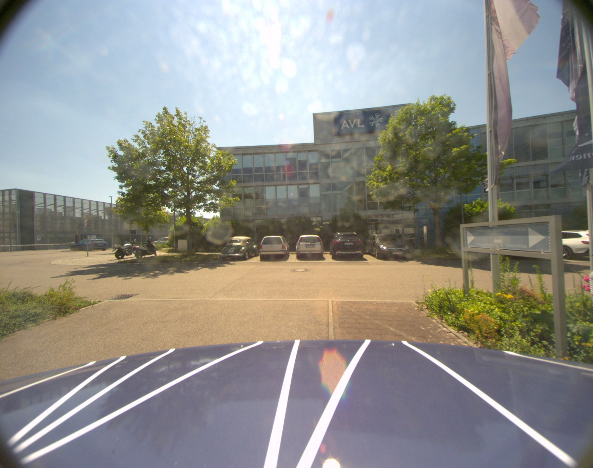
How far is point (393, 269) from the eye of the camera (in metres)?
9.78

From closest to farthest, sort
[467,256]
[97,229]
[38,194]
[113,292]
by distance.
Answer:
[467,256], [113,292], [38,194], [97,229]

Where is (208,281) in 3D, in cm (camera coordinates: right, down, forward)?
(-338, 170, 793)

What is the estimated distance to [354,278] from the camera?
26.7 ft

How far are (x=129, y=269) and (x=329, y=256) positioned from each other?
38.6 ft

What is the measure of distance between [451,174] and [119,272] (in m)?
17.6

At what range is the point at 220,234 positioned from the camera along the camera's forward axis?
1917 cm

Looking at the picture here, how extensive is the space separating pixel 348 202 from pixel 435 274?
52.2ft

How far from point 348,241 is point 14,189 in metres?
48.1

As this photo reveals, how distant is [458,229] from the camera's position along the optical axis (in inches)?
684

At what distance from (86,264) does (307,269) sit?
13.7 meters

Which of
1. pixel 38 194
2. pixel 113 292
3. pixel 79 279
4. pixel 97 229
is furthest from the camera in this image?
pixel 97 229

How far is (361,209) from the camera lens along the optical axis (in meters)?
26.7

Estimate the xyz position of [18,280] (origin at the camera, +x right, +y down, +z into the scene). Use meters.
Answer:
(-11.43, 1.79, 8.52)

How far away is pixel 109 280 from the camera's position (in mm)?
8248

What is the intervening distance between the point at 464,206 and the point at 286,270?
1702cm

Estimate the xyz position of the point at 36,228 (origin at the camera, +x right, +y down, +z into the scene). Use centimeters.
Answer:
(-3979, -121, 3172)

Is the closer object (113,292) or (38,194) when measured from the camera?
(113,292)

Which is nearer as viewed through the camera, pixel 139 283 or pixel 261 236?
pixel 139 283

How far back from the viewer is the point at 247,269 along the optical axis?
10111 mm

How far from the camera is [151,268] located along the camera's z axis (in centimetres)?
1101

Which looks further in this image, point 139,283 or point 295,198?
point 295,198

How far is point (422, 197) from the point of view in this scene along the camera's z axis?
12020 mm
